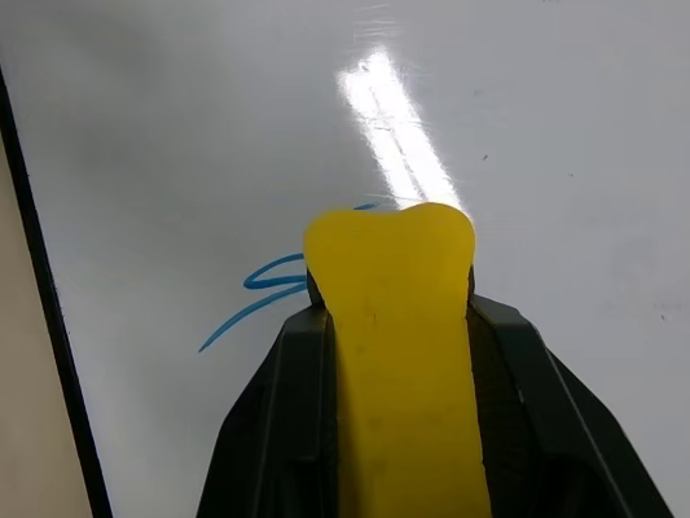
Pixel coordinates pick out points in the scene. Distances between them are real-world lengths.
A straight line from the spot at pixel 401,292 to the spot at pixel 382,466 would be 30 mm long.
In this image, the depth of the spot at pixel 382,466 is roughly 75 mm.
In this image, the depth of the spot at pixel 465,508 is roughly 73 mm.
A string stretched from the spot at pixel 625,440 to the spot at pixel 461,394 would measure 24 mm.
